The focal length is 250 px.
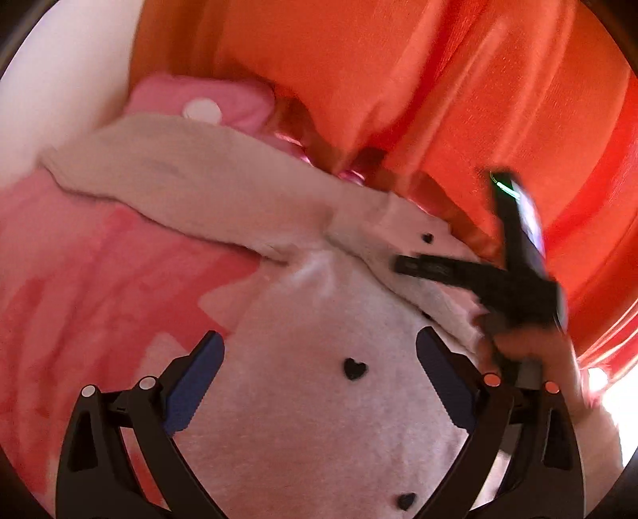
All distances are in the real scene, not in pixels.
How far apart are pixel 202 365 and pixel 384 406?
155 millimetres

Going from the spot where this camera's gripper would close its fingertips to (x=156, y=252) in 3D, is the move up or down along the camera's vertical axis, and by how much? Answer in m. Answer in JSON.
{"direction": "up", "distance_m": 0.042}

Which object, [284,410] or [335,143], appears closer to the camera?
[284,410]

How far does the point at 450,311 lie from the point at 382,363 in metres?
0.101

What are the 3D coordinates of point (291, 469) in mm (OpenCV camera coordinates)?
(-17, 141, 121)

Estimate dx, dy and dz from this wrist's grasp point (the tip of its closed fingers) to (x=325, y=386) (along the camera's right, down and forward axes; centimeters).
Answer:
(0.7, 6.1, 3.9)

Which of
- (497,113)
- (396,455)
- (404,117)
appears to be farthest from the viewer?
(404,117)

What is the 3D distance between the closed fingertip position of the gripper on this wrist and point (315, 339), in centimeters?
6.9

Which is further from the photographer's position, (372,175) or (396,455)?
(372,175)

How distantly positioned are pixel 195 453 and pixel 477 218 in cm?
43.2

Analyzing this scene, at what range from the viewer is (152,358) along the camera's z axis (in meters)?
0.151

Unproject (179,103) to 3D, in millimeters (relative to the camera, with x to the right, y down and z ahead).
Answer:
(-183, -210, 240)

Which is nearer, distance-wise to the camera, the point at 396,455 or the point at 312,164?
the point at 396,455

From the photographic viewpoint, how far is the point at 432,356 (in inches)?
3.52

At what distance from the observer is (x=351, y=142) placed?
12.08 inches

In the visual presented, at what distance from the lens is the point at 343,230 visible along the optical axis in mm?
297

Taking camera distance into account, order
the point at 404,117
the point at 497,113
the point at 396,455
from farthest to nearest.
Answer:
the point at 404,117 > the point at 497,113 > the point at 396,455

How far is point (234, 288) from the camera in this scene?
0.708 feet

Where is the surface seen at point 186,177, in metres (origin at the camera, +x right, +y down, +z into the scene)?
(-0.155, -0.100, 0.253)

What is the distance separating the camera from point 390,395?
17.8cm

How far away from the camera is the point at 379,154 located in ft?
1.141

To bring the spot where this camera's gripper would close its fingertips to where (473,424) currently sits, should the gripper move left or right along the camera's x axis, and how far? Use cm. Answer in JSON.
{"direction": "right", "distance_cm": 4.9}

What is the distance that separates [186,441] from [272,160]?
0.308 metres

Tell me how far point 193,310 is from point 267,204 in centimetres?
14.8

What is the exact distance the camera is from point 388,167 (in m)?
0.337

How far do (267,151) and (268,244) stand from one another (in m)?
0.137

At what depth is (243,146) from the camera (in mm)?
277
